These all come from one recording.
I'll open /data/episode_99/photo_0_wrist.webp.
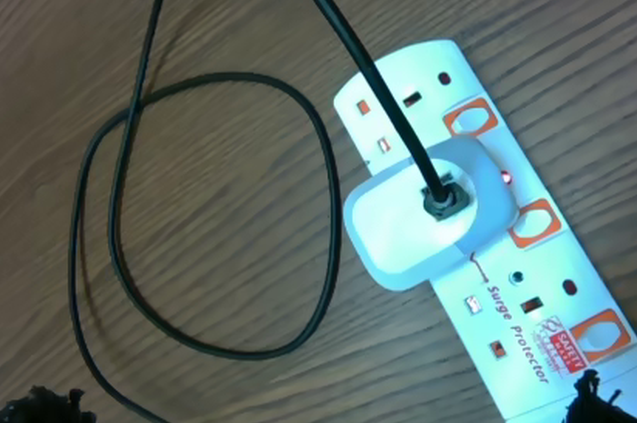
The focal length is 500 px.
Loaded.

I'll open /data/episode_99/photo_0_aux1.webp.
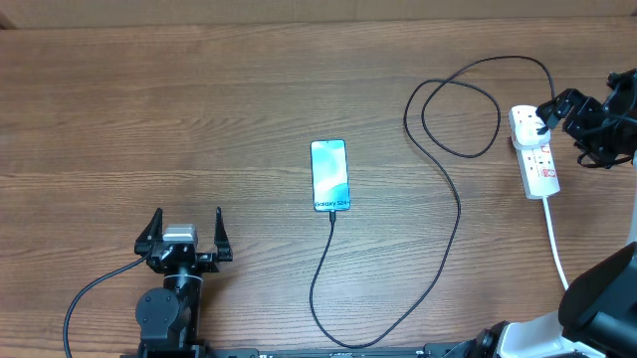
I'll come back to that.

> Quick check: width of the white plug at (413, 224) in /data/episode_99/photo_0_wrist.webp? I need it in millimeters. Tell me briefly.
About 67 mm across.
